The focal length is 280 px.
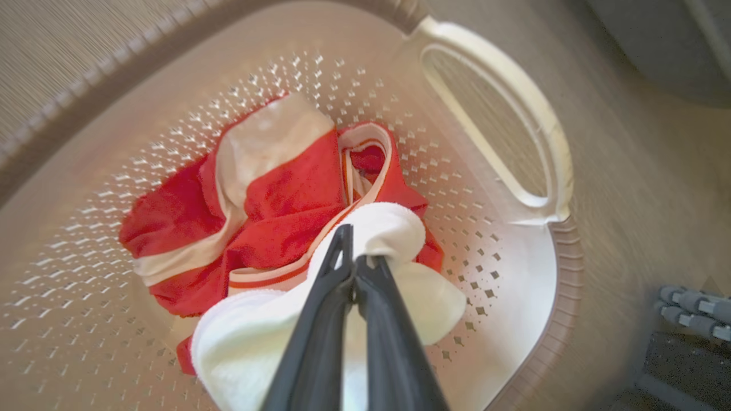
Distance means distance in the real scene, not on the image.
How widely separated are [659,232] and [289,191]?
0.53 m

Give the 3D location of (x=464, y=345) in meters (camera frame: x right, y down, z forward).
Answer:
(0.068, 0.100, 0.186)

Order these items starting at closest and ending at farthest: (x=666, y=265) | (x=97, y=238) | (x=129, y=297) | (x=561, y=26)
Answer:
(x=97, y=238)
(x=129, y=297)
(x=561, y=26)
(x=666, y=265)

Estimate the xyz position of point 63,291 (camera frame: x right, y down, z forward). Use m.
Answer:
(-0.186, 0.059, 0.164)

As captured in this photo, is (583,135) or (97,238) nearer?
(97,238)

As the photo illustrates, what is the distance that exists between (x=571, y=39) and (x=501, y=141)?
6.81 inches

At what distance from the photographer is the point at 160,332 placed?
0.788 ft

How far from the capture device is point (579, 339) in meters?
0.36

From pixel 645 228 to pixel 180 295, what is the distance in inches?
22.38

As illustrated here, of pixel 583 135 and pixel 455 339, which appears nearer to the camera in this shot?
pixel 455 339

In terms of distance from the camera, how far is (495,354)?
0.549ft

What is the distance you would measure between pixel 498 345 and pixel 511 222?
3.04 inches

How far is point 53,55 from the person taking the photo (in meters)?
0.23

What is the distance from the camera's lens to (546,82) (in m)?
0.34

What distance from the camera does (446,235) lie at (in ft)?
0.70

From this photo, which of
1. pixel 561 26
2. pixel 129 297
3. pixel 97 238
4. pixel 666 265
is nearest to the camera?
pixel 97 238

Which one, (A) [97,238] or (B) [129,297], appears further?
(B) [129,297]

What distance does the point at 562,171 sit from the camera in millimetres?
108

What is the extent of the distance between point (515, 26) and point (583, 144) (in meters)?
0.17

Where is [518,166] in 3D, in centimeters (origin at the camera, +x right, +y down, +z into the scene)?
(18.8, -3.6, 33.5)

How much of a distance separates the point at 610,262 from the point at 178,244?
1.645ft

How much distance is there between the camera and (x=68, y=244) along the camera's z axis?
15.1cm

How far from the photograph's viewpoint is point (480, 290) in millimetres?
194
